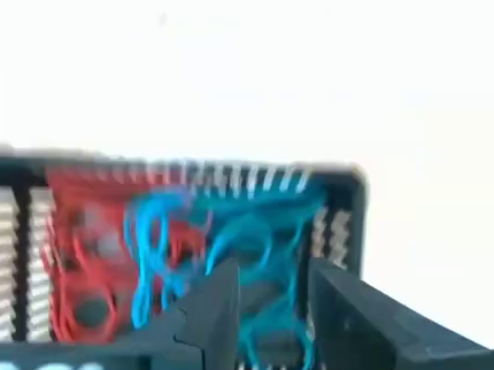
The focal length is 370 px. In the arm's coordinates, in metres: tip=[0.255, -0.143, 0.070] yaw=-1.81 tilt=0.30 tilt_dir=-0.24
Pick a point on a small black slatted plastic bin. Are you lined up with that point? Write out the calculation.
Small black slatted plastic bin: at (7, 200)
Spot straight below the gripper: (265, 242)
Gap right in the image ≈ -0.111 m
Gap up in the image ≈ 0.021 m
Image right, in the arm's axes = (cos(yaw), sin(yaw)) = (cos(-1.81), sin(-1.81)) = (-0.237, -0.972)
Image up, in the arm's axes = (-sin(yaw), cos(yaw)) = (0.972, -0.237)
Move = gap right * image right + gap up * image up = -0.111 * (-0.237, -0.972) + 0.021 * (0.972, -0.237) = (0.047, 0.103) m
Target = tip + move = (0.255, -0.143) + (0.047, 0.103) = (0.302, -0.040) m
Length of the move = sqrt(0.047^2 + 0.103^2) = 0.113 m
Lined up (within 0.02 m)? 0.113 >= 0.02, so no
